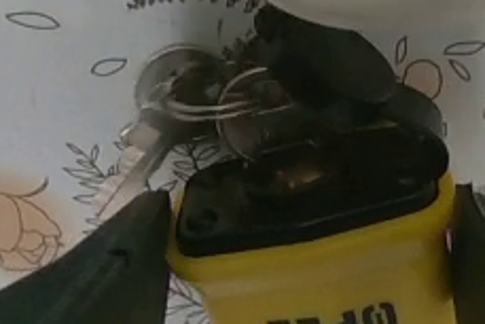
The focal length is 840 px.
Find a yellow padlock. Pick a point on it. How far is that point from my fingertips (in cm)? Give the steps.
Where the fingertips would meet: at (312, 209), depth ≈ 14.9 cm
Yellow padlock: at (316, 257), depth ≈ 13.6 cm
Forward = object depth − fingertip depth = 13.6 − 14.9 = -1.3 cm
Right of the fingertips ≈ 0.1 cm
Down from the fingertips ≈ 0.6 cm
Distance = √(forward² + right² + down²) = √((-1.3)² + 0.1² + 0.6²) = 1.4 cm
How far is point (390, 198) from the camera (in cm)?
13.4
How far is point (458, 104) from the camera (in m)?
0.158
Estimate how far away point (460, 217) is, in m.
0.136
